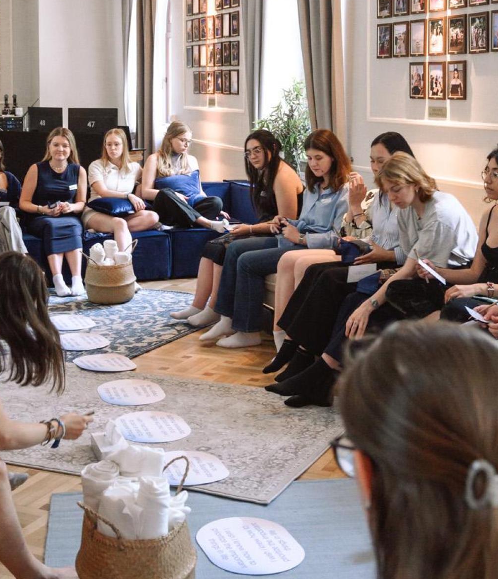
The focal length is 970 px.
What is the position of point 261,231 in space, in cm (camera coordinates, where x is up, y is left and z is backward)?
(38, -8, -643)

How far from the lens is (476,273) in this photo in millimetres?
4746

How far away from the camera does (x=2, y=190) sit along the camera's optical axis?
26.9 feet

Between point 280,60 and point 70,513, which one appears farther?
point 280,60

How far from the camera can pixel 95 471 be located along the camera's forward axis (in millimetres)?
2831

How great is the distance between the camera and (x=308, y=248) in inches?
233

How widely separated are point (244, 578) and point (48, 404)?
6.73 ft

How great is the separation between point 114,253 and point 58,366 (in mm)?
4623

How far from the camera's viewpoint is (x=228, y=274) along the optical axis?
20.4 feet

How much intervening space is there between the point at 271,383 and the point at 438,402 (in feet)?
14.7

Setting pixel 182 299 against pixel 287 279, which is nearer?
pixel 287 279

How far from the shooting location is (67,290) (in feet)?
25.4

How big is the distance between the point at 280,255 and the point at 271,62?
3659 millimetres

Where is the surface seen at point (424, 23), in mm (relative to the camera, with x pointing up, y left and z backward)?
(1827, -1201, -6728)

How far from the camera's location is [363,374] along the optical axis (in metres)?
0.94

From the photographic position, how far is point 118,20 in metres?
13.7

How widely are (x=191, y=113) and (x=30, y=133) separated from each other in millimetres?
2340

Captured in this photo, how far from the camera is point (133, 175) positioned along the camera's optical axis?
28.7ft

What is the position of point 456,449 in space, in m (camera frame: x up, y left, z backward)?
(-0.14, -0.18, -0.87)

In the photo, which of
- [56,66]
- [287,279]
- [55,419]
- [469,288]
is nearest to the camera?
[55,419]

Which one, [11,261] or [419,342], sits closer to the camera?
[419,342]

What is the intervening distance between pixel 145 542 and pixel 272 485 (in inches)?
48.4

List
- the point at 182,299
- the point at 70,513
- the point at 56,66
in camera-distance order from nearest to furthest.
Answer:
the point at 70,513 < the point at 182,299 < the point at 56,66
